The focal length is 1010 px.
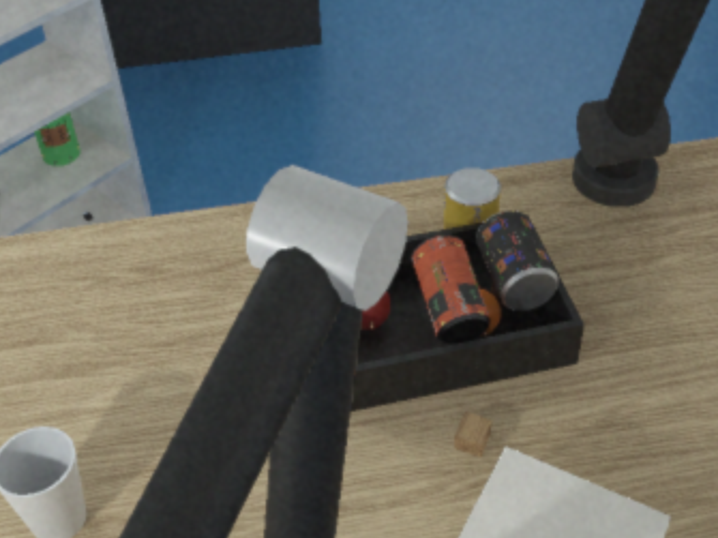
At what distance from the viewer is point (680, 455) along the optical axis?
115.9cm

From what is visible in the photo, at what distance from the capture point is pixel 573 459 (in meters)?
1.160

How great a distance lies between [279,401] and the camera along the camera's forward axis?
0.589 meters

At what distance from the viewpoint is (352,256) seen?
59.7cm

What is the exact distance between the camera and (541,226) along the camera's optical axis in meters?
1.427

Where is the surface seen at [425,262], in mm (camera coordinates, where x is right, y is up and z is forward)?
(81, 8, 1225)

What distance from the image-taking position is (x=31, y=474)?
1113mm

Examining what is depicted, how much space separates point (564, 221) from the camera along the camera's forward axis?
1431mm

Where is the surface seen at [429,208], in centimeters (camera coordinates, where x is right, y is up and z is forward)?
(10.3, 8.8, 146.0)

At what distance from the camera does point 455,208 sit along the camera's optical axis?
4.345 ft

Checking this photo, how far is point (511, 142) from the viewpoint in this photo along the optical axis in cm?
275.7

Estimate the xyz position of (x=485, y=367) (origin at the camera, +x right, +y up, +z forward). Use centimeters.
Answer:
(15.2, -11.8, 121.6)
